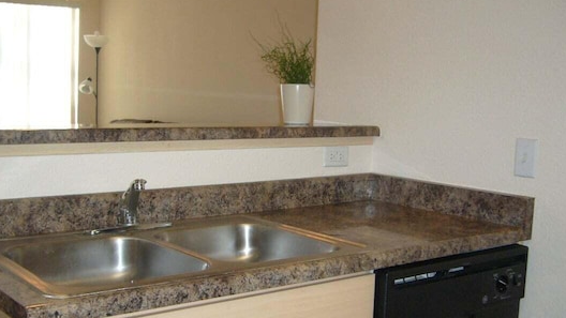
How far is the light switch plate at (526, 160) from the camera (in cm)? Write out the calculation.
Endpoints: (526, 138), (523, 178)
True size ≈ 11.1 cm
Size in the image = √((526 − 523)² + (178 − 138)²) = 40 px
Focal length ≈ 680 px
Distance from the camera = focal length × true size ÷ size in the image = 680 × 11.1 ÷ 40 = 188.7 cm
